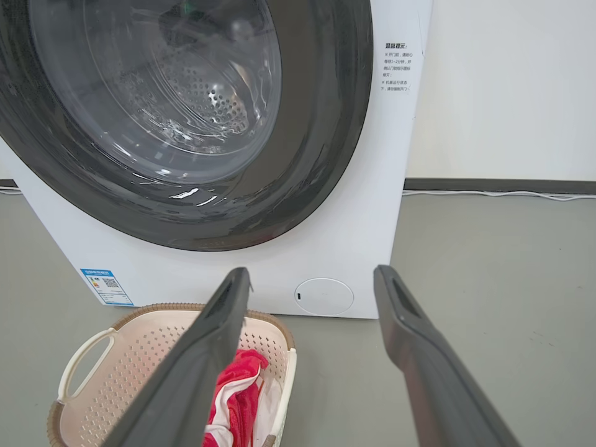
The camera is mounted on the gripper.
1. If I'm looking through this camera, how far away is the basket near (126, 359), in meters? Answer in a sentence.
From where the picture was taken, the basket near (126, 359) is about 0.492 m away.
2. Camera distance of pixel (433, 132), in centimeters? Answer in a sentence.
Along the camera's viewing axis, pixel (433, 132) is 96.9 cm out.
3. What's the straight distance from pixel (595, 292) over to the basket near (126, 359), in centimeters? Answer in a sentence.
The estimated distance from the basket near (126, 359) to pixel (595, 292) is 98.4 cm.
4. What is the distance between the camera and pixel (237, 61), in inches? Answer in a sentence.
Pixel (237, 61) is at a depth of 16.3 in.
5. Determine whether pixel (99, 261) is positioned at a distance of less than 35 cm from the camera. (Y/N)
N
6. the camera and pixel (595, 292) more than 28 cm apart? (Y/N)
Y
